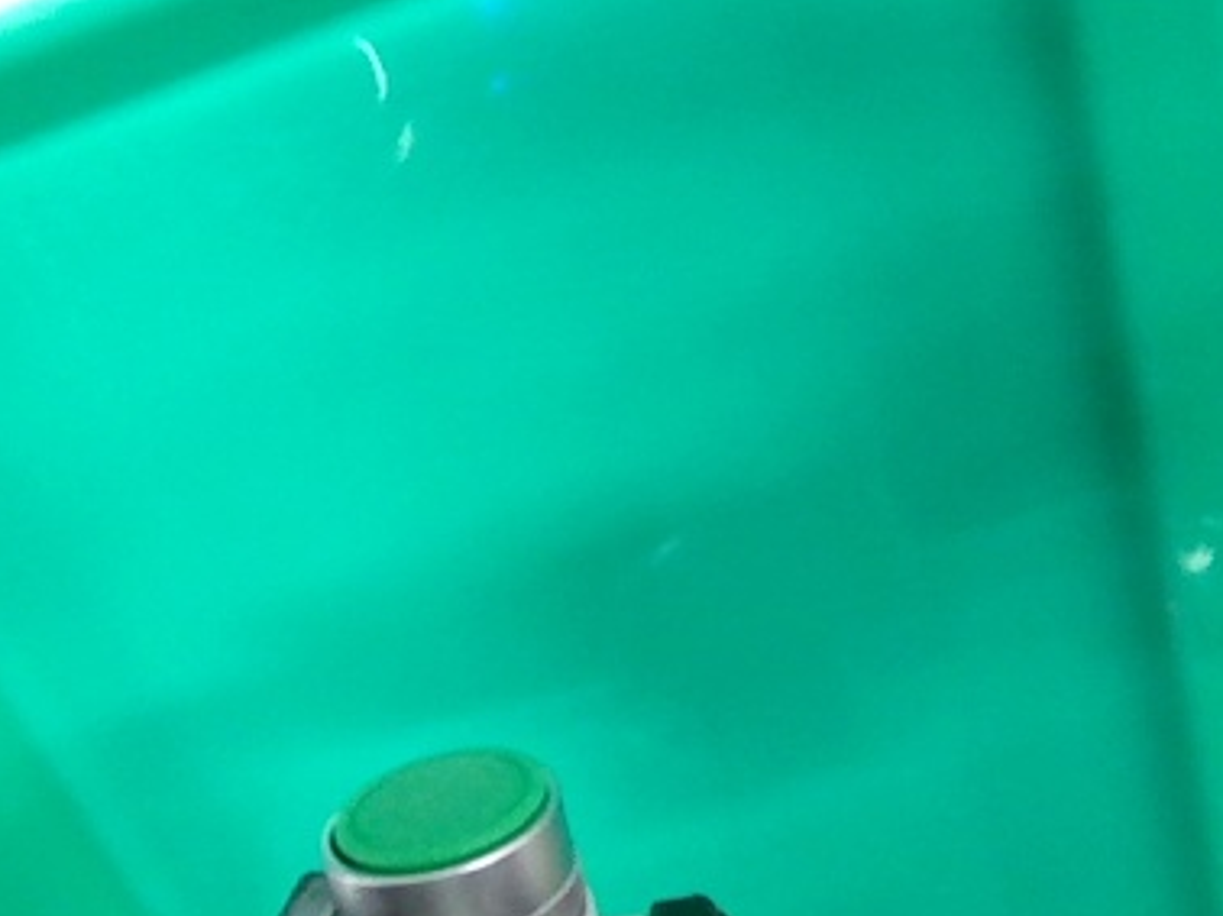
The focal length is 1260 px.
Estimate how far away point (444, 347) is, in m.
0.207
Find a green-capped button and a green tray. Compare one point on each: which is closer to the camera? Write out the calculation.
Green-capped button: pixel (441, 814), depth ≈ 13.4 cm
Green tray: pixel (658, 263), depth ≈ 20.4 cm
Depths: 13.4 < 20.4
Closer: green-capped button
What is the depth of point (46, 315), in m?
0.202
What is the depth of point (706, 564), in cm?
22.7
